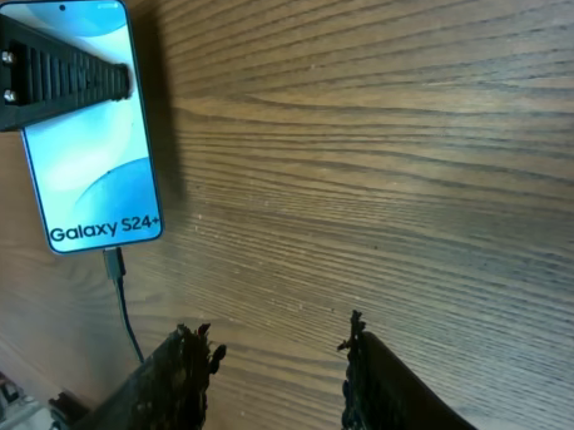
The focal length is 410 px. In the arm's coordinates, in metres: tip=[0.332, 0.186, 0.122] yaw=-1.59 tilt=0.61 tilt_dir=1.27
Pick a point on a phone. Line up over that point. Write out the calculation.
Phone: at (89, 158)
Spot straight below the gripper: (432, 214)
Gap right in the picture ≈ -0.199 m
Gap up in the picture ≈ 0.017 m
Picture right, in the arm's axes = (cos(yaw), sin(yaw)) = (cos(-1.59), sin(-1.59)) = (-0.019, -1.000)
Picture up, in the arm's axes = (-sin(yaw), cos(yaw)) = (1.000, -0.019)
Move = gap right × picture right + gap up × picture up = -0.199 × (-0.019, -1.000) + 0.017 × (1.000, -0.019) = (0.021, 0.199) m
Target = tip + move = (0.332, 0.186) + (0.021, 0.199) = (0.353, 0.385) m
Distance to move = √(0.021² + 0.199²) = 0.200 m
Lined up before the move (within 0.02 m)? 0.200 ≥ 0.02, so no
